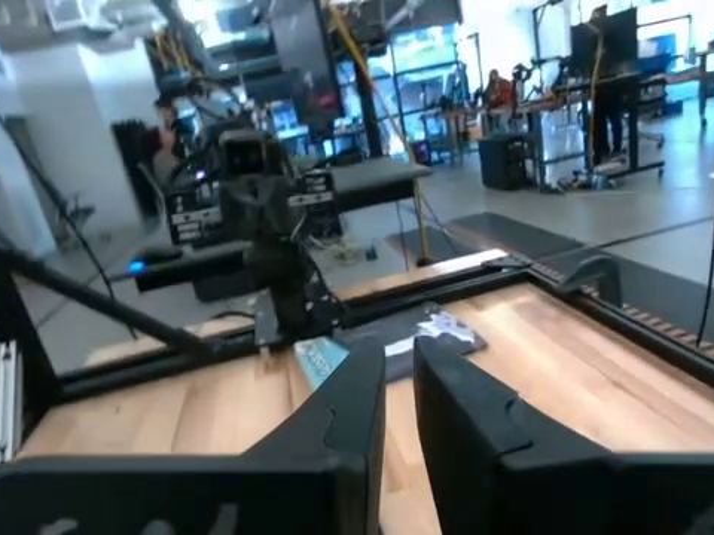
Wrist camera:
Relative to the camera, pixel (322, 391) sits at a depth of 0.08m.
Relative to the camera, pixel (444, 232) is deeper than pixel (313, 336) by 3.38m.
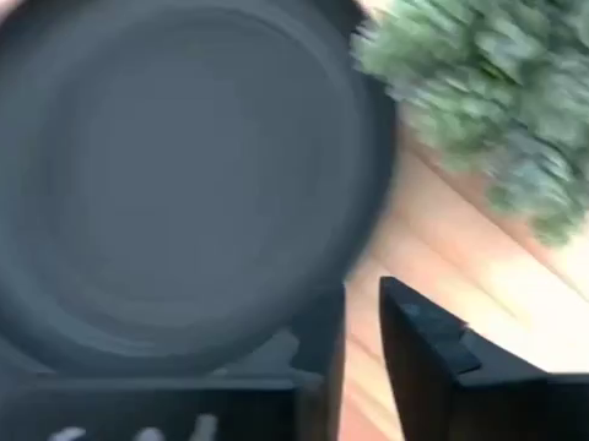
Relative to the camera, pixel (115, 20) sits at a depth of 0.25m.
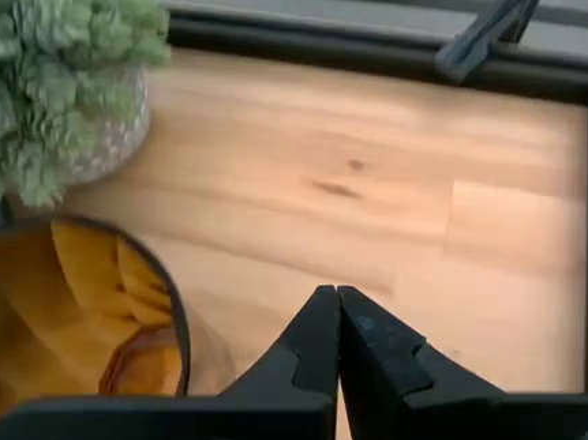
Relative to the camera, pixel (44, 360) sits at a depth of 0.19m.
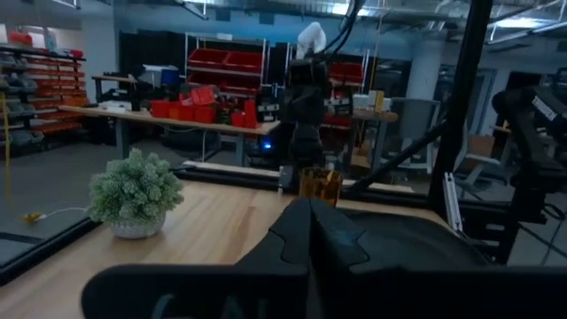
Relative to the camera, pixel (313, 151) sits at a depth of 0.75m.
